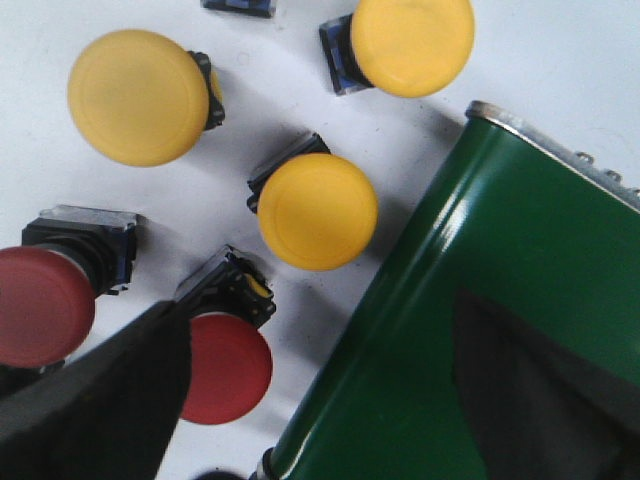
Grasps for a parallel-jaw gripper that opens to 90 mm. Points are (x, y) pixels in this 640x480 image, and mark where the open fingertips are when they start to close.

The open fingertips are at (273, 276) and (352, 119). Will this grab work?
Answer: Yes

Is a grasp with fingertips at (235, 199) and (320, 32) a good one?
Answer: No

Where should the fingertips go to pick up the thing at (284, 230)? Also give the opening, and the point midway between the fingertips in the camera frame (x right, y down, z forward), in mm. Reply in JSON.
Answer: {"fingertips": [[240, 242], [377, 153]], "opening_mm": 61, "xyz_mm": [-4, -7, 184]}

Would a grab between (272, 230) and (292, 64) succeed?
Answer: No

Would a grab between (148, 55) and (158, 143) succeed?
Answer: No

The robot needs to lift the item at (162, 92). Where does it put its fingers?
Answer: [[155, 6], [156, 187]]

